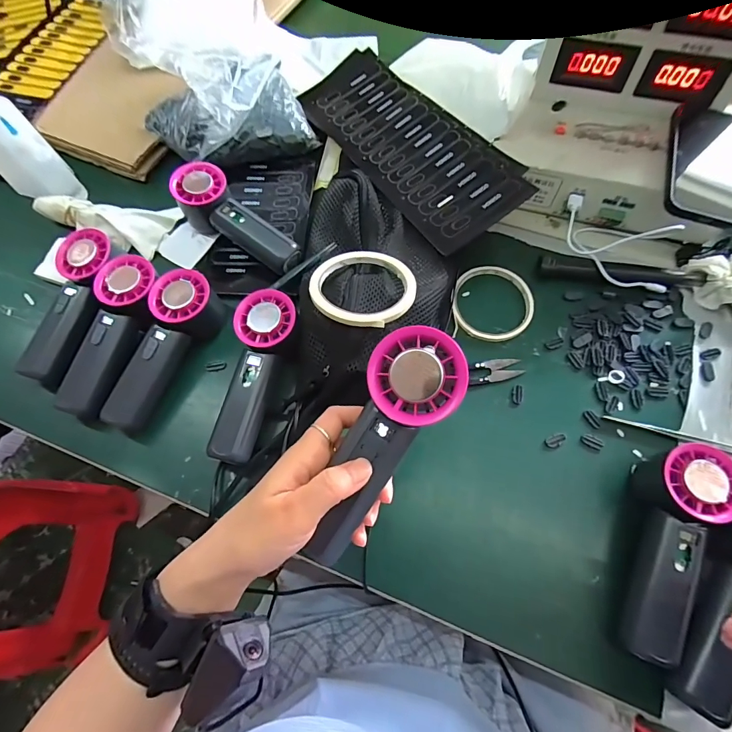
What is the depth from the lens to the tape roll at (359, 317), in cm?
36.5
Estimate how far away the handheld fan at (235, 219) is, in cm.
43.5
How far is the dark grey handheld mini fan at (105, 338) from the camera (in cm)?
39.2
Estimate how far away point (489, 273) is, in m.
0.417
